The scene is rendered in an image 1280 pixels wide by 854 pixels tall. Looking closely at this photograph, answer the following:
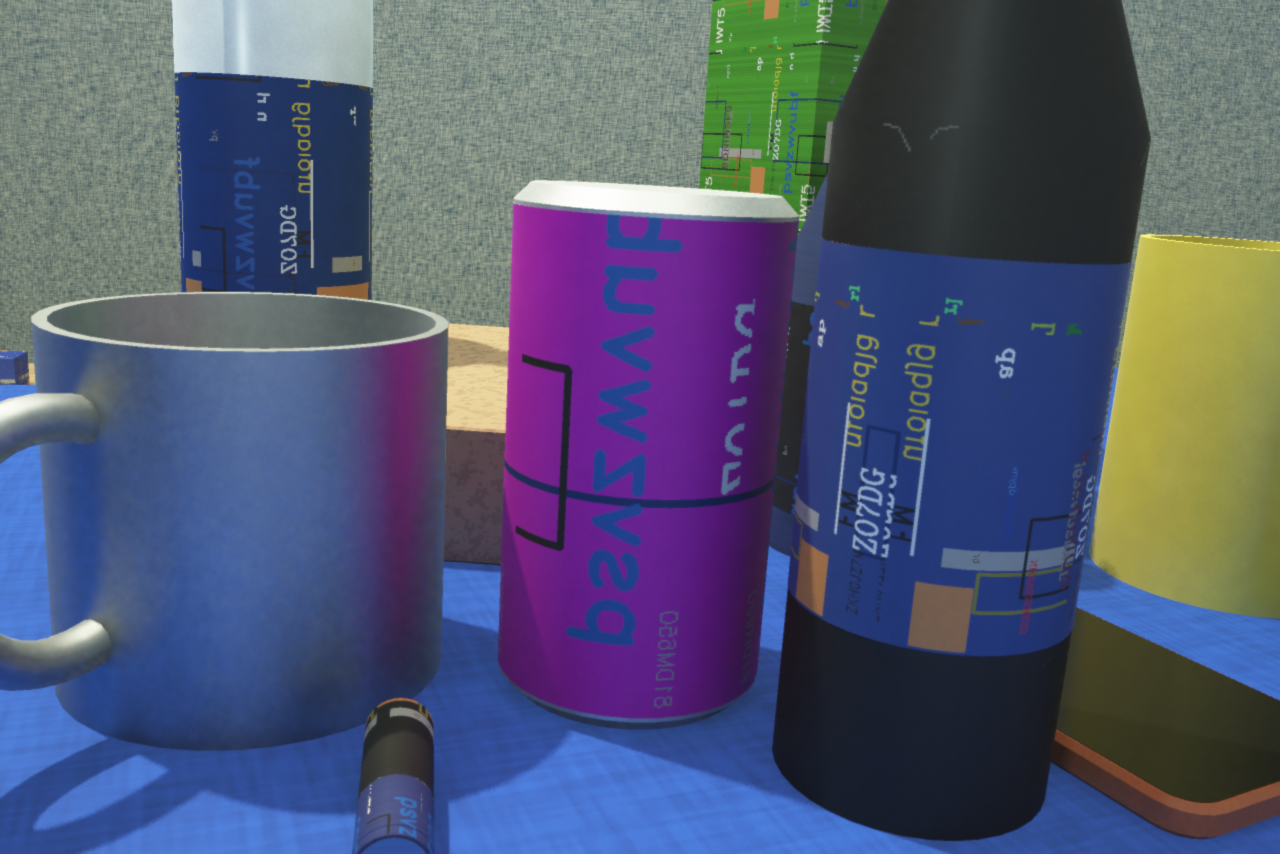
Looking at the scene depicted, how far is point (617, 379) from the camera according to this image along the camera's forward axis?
0.782ft

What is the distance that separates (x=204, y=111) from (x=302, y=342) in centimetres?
16.6

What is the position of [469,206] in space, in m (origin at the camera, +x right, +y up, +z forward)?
(-0.492, 0.637, 3.251)

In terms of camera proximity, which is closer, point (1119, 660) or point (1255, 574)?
point (1119, 660)

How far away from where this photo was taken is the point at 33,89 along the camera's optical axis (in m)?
3.172

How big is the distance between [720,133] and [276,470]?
26.1 cm

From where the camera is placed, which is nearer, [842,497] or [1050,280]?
[1050,280]

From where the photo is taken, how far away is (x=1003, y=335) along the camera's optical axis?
0.201 m

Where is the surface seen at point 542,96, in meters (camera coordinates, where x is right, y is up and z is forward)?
(-0.275, 0.934, 3.181)

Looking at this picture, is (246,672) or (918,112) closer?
(918,112)

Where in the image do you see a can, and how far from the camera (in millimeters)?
(641, 446), 241 millimeters

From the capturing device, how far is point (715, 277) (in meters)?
0.235

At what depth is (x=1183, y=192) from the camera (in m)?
3.250

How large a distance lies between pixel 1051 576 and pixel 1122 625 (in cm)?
14.6

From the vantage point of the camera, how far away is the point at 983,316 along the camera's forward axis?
20.1 centimetres

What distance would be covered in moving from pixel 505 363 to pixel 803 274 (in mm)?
143

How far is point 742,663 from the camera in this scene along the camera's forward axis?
0.268 m

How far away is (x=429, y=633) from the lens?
27.4 cm
